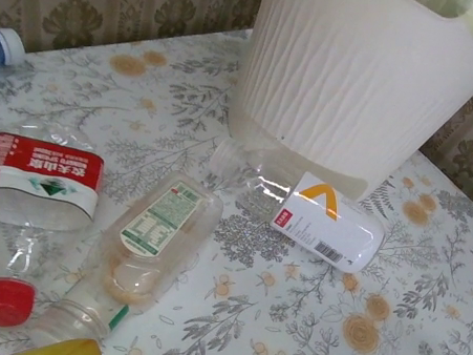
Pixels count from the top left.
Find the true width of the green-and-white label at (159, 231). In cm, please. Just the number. 2.9
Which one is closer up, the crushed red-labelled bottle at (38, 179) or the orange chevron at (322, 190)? crushed red-labelled bottle
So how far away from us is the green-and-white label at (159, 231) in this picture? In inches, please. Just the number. 12.0
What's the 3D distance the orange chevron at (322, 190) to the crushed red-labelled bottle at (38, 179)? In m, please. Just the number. 0.239
